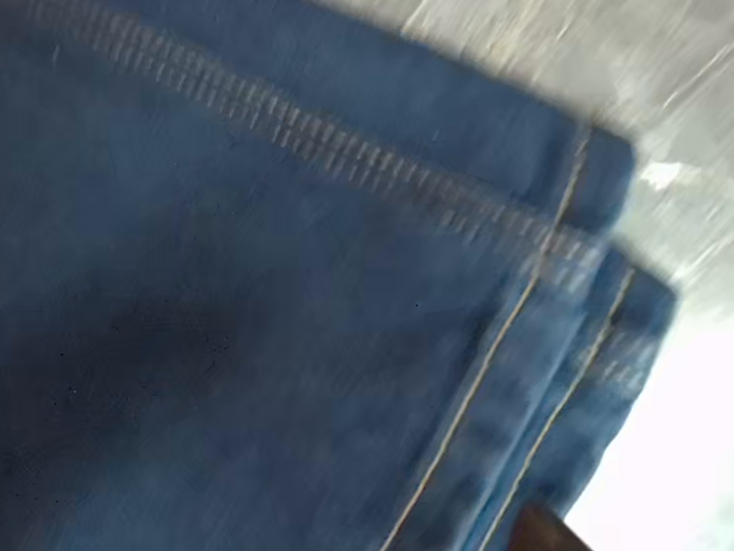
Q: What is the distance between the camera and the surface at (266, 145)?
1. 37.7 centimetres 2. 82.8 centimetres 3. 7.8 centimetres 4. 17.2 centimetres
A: 4. 17.2 centimetres
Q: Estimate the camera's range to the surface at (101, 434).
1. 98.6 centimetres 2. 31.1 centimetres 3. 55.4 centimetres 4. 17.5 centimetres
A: 4. 17.5 centimetres
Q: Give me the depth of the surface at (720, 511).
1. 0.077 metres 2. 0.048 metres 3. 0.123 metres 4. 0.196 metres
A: 4. 0.196 metres
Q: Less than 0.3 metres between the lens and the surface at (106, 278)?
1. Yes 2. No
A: 1. Yes
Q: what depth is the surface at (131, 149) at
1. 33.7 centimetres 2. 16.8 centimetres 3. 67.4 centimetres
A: 2. 16.8 centimetres
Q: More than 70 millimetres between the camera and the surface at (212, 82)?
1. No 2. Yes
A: 2. Yes
